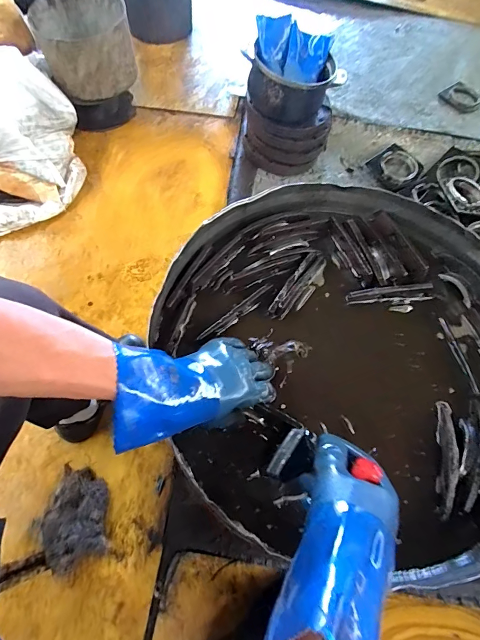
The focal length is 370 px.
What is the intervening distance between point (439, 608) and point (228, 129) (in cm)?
145.0

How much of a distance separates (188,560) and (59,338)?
0.615 metres

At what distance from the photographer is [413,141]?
125.5 cm

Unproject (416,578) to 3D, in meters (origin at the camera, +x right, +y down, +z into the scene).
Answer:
(0.206, 0.302, 0.433)

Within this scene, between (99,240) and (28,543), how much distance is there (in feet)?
2.542

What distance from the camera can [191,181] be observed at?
1.206 metres

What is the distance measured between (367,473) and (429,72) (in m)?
1.768

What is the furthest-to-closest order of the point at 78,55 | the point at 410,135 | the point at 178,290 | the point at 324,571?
the point at 410,135 > the point at 78,55 > the point at 178,290 > the point at 324,571

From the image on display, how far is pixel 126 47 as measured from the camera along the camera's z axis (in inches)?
44.24

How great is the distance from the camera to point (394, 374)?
1.874ft

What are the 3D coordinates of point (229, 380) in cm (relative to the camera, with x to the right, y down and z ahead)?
(-1.4, 7.5, 45.4)

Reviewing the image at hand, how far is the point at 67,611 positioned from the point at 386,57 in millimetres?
2101

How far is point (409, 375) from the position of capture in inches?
22.39

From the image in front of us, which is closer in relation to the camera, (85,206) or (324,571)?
(324,571)

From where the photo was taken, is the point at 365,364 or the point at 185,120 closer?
the point at 365,364

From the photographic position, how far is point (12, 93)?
1037 millimetres

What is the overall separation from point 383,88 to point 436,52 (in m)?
0.373

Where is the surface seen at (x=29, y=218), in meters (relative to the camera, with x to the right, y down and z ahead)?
(-0.620, -0.299, 1.072)

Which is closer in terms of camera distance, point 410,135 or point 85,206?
point 85,206

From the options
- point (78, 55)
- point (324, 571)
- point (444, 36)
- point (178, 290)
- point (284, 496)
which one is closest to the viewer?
point (324, 571)

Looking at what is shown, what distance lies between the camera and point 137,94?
137.5 cm

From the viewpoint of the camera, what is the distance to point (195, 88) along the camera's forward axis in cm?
141.2

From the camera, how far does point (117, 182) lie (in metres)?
1.201
